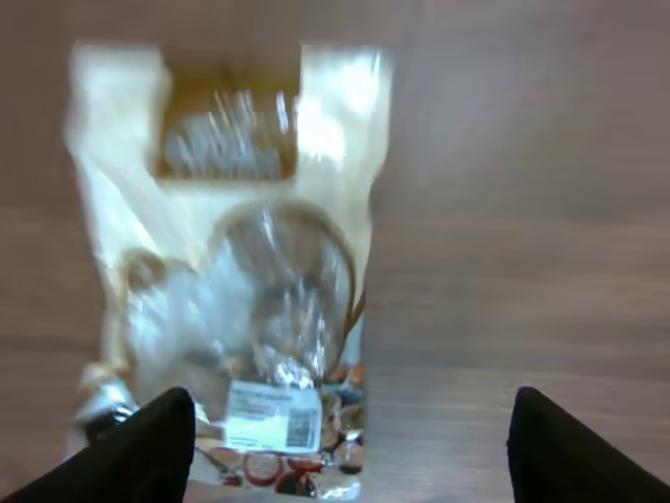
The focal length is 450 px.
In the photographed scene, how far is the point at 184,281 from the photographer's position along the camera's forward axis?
244mm

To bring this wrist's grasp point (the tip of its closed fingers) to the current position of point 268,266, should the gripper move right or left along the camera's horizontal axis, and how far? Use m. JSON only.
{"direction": "left", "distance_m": 0.036}

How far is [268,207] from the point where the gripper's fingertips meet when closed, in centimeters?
16.0

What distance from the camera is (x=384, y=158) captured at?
0.241 m

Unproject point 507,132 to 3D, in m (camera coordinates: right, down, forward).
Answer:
(0.090, -0.062, 0.235)

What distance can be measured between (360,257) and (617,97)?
156 mm

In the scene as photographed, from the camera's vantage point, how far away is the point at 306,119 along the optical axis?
238 mm

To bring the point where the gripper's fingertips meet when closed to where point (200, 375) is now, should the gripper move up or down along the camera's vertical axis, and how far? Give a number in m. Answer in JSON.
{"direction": "down", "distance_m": 0.032}

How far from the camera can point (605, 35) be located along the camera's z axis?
22.4 cm

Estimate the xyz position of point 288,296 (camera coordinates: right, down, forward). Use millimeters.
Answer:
(-24, 24, 238)

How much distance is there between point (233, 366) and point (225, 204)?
0.282ft

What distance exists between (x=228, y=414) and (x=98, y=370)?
0.249 feet

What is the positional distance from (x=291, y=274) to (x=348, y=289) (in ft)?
0.108

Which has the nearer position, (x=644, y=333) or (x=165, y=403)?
(x=165, y=403)

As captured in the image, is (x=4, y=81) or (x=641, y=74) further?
(x=4, y=81)

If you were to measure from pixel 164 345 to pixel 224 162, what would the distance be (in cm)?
10.4

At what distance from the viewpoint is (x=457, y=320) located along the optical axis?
0.251m

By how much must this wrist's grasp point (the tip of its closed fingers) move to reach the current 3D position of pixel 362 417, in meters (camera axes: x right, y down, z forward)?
(0.014, 0.060, 0.163)

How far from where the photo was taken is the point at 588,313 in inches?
9.63

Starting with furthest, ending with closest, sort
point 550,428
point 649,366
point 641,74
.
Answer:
point 649,366 → point 641,74 → point 550,428

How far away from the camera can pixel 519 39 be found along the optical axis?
0.747 feet

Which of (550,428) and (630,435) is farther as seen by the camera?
(630,435)

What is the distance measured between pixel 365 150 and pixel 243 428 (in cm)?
15.8

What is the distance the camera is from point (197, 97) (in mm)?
242

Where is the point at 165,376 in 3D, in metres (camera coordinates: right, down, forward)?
(-0.091, 0.067, 0.246)

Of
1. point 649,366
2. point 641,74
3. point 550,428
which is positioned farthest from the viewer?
point 649,366

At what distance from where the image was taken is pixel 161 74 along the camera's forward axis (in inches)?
9.54
